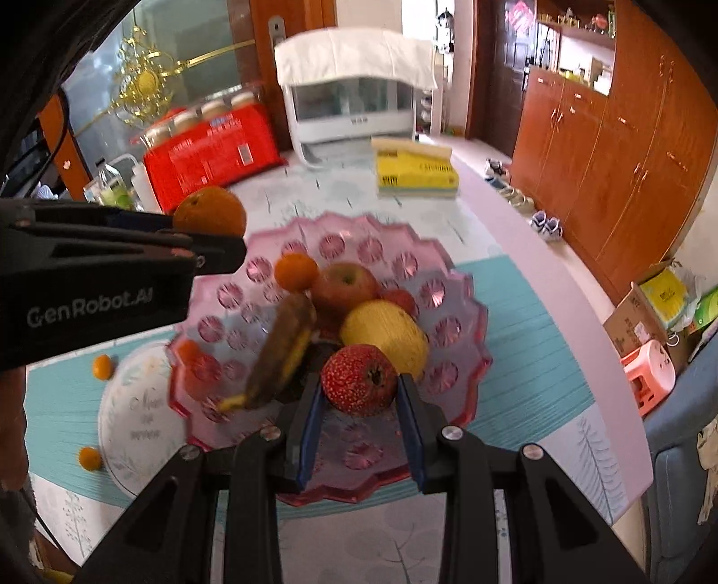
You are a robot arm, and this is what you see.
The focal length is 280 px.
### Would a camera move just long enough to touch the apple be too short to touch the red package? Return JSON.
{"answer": "yes"}

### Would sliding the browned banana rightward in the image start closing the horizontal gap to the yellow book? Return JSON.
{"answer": "yes"}

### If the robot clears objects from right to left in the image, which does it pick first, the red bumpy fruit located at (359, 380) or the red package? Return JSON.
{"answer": "the red bumpy fruit"}

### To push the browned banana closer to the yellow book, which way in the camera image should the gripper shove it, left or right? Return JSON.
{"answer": "right"}

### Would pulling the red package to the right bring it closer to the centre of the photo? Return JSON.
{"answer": "yes"}

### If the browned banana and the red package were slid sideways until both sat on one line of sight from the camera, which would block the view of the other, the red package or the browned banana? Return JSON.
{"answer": "the browned banana"}

